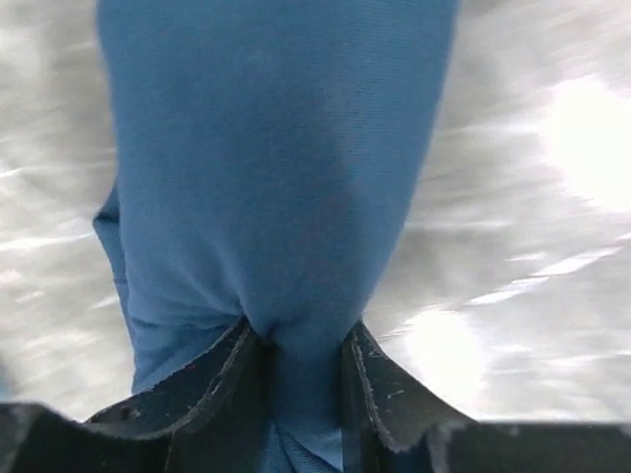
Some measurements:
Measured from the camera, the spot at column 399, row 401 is 8 cm away.
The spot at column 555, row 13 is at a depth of 14 cm.
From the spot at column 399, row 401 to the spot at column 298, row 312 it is 4 cm.
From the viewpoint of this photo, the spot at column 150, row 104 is 12 cm away.
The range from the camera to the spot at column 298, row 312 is 12 cm.
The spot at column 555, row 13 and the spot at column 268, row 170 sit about 10 cm from each other.
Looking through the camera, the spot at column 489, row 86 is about 15 cm away.
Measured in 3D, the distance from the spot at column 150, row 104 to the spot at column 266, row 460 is 9 cm.
